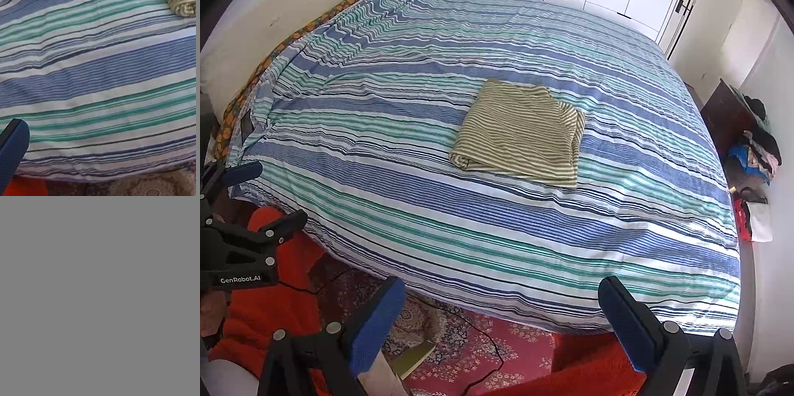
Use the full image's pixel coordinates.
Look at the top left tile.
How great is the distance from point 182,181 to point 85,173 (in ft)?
1.52

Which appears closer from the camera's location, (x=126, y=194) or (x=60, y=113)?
(x=60, y=113)

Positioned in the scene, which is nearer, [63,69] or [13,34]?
[63,69]

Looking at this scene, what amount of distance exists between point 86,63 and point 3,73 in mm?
166

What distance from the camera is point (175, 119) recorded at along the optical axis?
0.919ft

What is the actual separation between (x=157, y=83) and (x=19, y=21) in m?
0.30

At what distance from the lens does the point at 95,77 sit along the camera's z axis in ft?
1.07

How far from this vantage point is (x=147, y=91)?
0.977 feet

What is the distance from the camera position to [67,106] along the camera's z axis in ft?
1.07

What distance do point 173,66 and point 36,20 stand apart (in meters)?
0.28

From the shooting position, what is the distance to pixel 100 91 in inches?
12.55

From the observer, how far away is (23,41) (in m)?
0.40

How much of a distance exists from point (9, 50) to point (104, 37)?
0.629ft

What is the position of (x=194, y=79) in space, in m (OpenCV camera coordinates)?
(0.129, -0.022, 0.281)

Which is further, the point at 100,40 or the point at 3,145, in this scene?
the point at 100,40

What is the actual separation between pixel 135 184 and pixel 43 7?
594mm

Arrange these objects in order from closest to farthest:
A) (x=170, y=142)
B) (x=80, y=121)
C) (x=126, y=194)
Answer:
(x=170, y=142) → (x=80, y=121) → (x=126, y=194)

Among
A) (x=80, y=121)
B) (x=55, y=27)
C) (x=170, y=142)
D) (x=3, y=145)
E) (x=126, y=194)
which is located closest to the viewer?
(x=3, y=145)

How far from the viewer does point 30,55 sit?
375 millimetres

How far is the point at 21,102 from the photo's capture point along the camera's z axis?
353mm

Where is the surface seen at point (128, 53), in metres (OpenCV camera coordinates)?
(0.044, -0.064, 0.322)

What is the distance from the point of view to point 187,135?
0.27 metres

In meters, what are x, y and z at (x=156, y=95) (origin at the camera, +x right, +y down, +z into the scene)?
(0.077, -0.002, 0.293)
